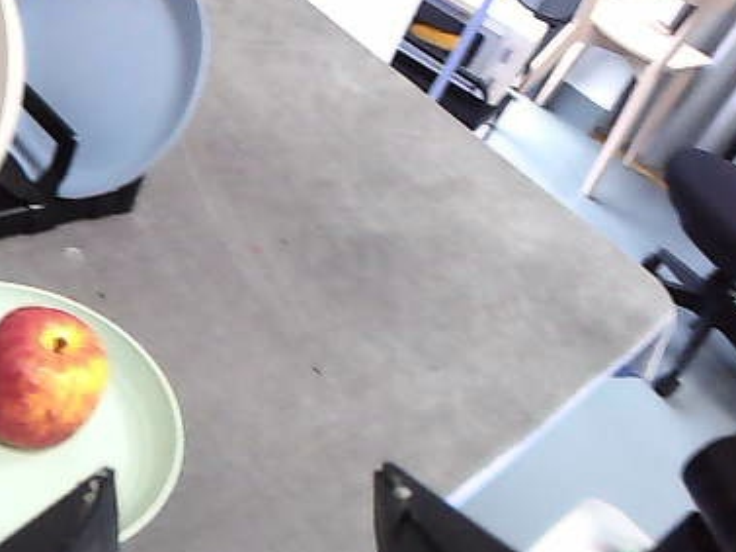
Hand placement for shoving the apple away from the gripper: left or right side of it, from the camera's view?
Right.
If the image were mistakenly rotated 180 degrees, which side of centre would the apple land on, left or right?
Right.
